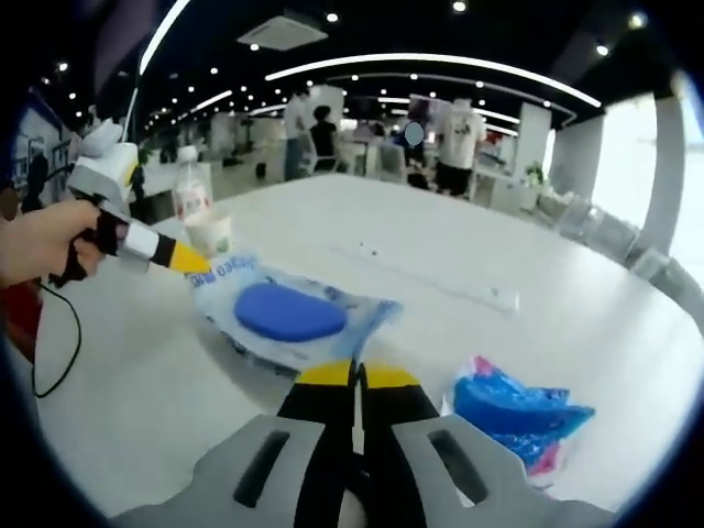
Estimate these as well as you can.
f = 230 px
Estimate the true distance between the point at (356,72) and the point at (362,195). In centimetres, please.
About 526.8 centimetres.
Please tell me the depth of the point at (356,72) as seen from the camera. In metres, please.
About 4.051 metres.
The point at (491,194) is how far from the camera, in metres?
About 2.413 metres.
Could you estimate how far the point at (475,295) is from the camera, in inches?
About 11.3 inches.
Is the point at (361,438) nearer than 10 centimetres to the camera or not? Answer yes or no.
No.
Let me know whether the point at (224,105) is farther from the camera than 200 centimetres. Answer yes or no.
Yes.
